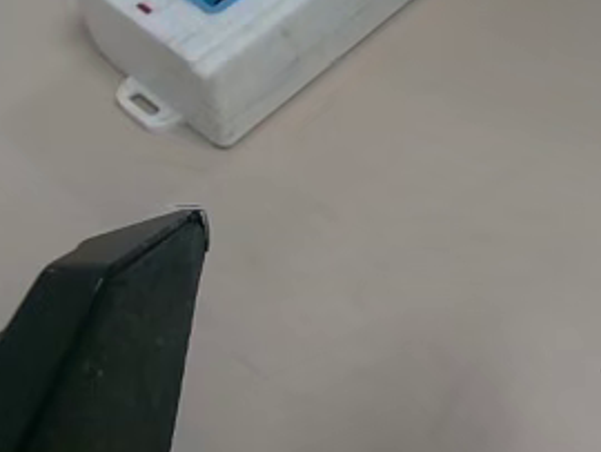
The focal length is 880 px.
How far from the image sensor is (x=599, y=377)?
0.641 feet

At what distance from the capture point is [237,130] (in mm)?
241

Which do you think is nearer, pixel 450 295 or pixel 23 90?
pixel 450 295

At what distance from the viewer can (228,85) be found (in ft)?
0.74

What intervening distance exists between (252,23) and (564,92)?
89mm

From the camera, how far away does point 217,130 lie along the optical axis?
0.24 meters

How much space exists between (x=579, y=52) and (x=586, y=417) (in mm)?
110

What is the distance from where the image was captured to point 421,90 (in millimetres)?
247

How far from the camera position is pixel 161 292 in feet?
0.30

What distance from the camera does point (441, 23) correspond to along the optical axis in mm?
260

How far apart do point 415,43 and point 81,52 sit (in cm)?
9.9

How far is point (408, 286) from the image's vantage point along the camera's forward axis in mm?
215

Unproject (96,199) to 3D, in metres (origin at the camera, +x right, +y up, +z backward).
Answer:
(-0.053, 0.007, -0.240)

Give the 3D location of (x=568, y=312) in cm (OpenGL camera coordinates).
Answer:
(6.4, -2.1, -20.5)

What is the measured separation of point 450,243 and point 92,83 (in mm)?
116

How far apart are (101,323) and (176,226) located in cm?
2.3

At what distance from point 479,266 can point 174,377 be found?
0.13 metres

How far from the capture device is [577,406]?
19.3cm

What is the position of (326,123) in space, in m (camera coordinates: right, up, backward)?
(0.007, 0.028, -0.245)
